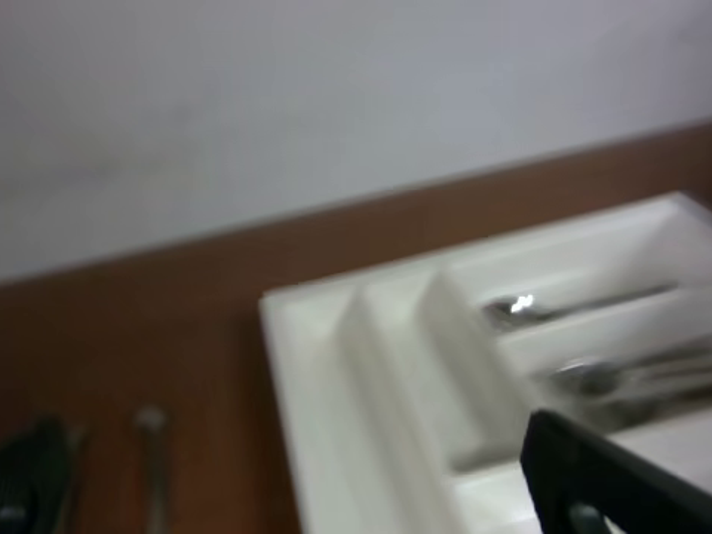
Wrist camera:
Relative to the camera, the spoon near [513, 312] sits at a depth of 46.8 centimetres.
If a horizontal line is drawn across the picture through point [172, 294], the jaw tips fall below it.
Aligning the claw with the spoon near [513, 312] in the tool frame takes 20.8 centimetres right and 17.2 centimetres down.
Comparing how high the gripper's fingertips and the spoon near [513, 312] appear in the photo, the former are lower.
